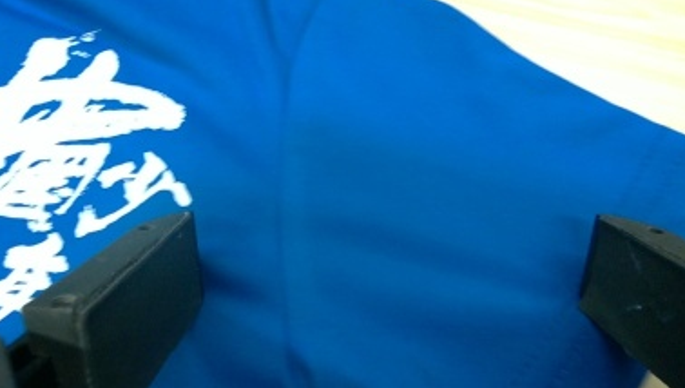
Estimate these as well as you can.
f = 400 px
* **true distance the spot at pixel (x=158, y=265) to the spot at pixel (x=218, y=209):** 3.8 centimeters
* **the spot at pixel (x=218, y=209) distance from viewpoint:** 10.7 centimeters
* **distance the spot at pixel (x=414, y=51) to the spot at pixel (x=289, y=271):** 8.3 centimeters
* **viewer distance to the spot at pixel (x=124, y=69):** 13.0 centimeters
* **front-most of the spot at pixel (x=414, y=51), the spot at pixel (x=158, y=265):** the spot at pixel (x=158, y=265)
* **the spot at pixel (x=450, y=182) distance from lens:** 11.0 centimeters
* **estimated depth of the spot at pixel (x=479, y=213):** 10.6 centimeters
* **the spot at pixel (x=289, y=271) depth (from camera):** 10.0 centimeters
